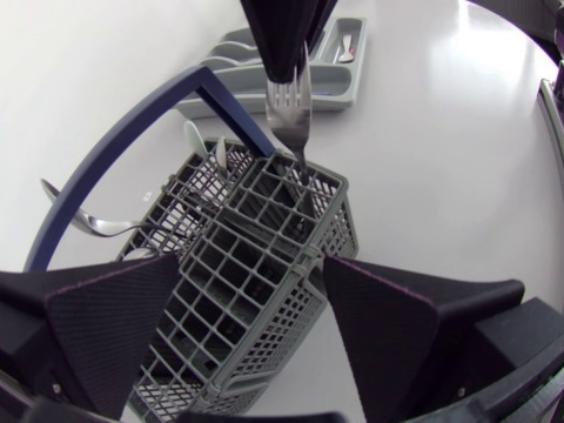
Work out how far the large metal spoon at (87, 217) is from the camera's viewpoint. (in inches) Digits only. 5.0
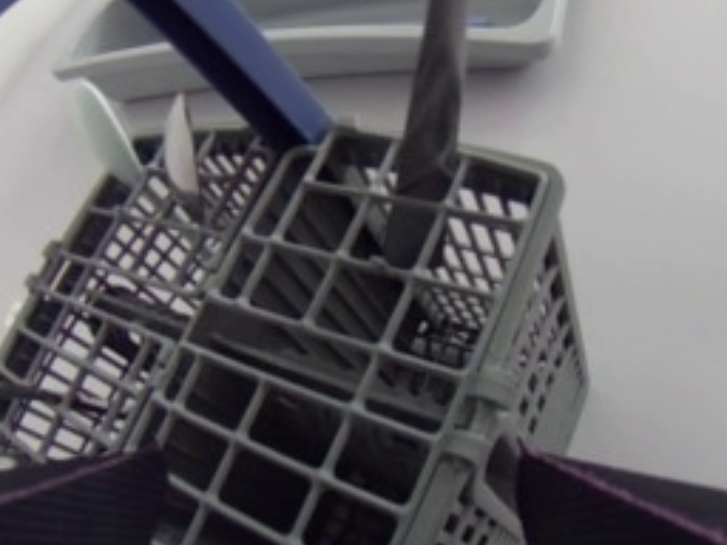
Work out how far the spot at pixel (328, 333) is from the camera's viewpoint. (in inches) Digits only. 5.6
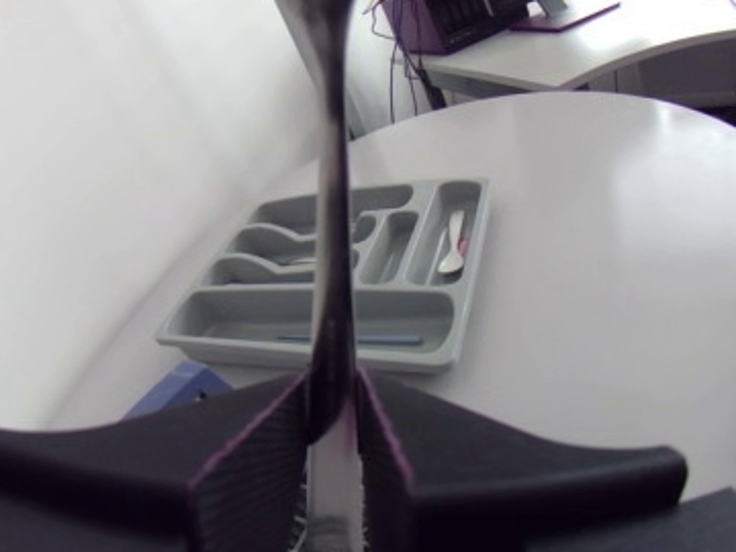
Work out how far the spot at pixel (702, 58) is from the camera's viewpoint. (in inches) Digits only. 60.5
